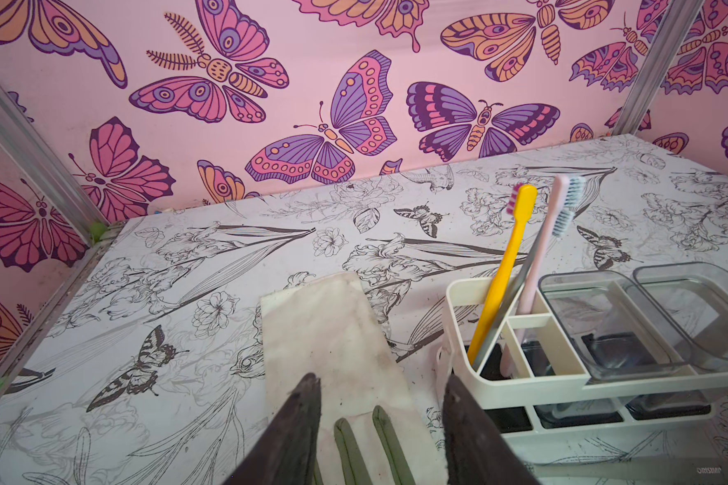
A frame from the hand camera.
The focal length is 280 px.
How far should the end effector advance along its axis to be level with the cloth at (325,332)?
6.7 inches

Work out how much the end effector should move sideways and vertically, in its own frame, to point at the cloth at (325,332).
left 2.6 inches and down 5.8 inches

